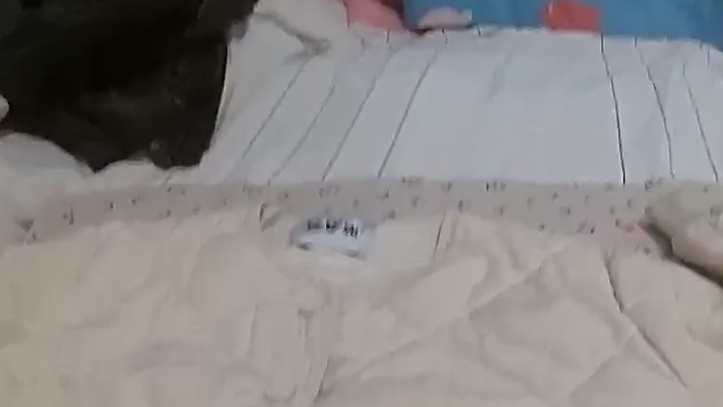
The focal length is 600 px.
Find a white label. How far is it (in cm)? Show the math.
Pixel: (348, 236)
Endpoints: (294, 227), (372, 240)
Span in pixels = sqrt((372 - 294)**2 + (240 - 227)**2) = 79 px
True span ~ 6.2 cm
Distance = focal length * true span / span in pixels = 600 * 6.2 / 79 = 47.1 cm
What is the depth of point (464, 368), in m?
0.298
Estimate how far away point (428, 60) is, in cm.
72.4
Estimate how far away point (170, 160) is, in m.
0.573
